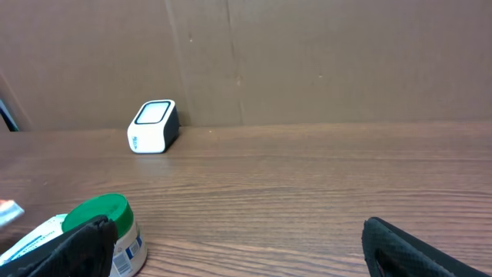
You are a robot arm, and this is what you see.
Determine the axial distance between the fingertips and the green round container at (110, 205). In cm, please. 14.7 cm
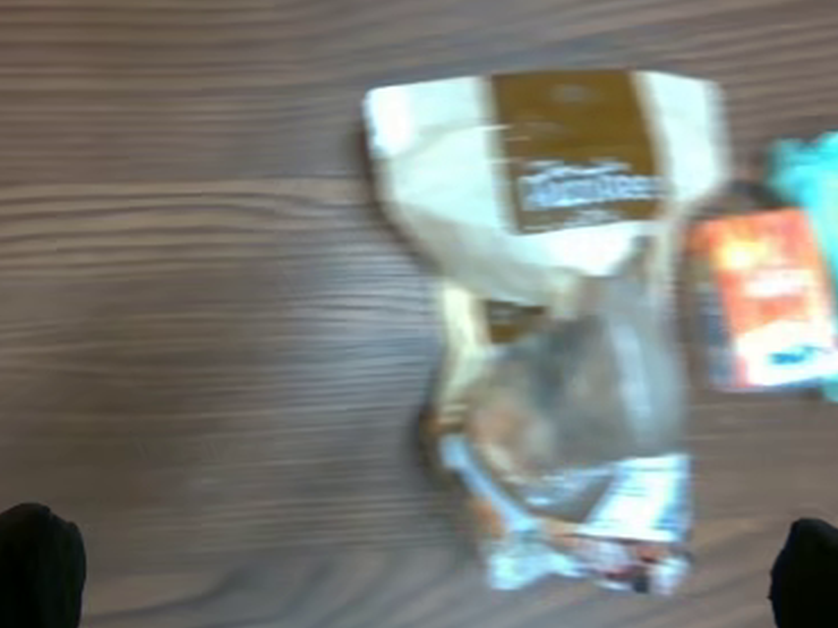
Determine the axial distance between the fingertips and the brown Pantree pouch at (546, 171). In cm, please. 19.8 cm
